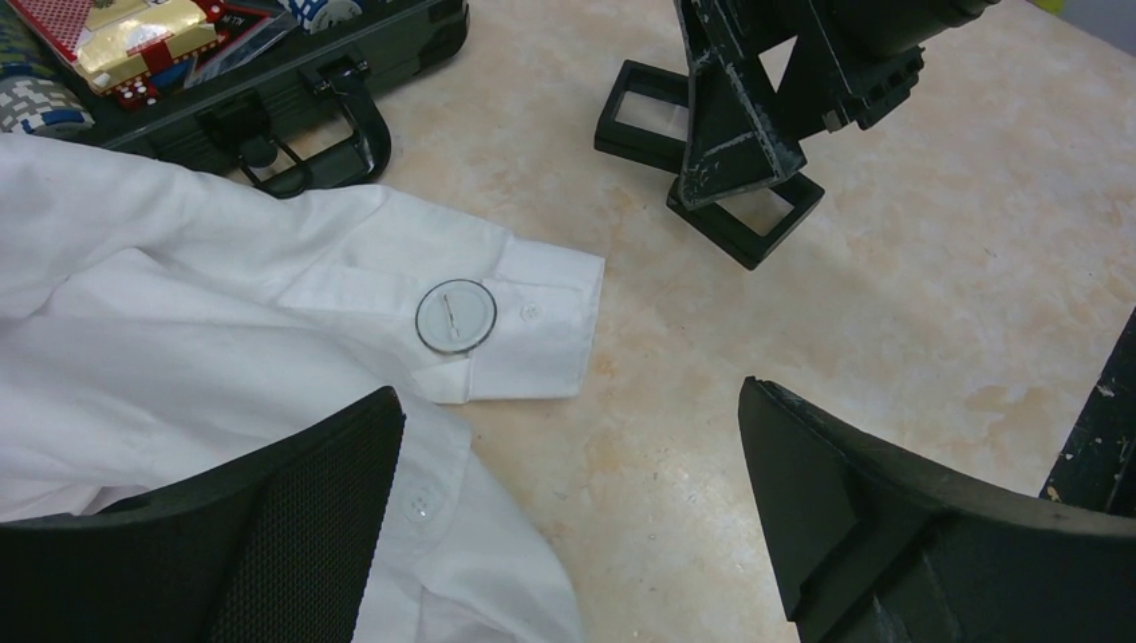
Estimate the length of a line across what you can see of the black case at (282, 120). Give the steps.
Real size ≈ 8.0 cm
Edges: (266, 54), (300, 192)
Size in pixels = √((300 − 266)² + (192 − 54)²) = 142 px
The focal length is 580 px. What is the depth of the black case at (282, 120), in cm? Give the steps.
Depth = focal length × real size / size in pixels = 580 × 8.0 / 142 = 32.7 cm
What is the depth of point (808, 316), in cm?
33.4
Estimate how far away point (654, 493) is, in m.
0.28
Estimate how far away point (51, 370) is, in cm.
19.7
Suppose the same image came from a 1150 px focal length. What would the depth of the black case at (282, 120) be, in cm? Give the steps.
Depth = focal length × real size / size in pixels = 1150 × 8.0 / 142 = 64.8 cm
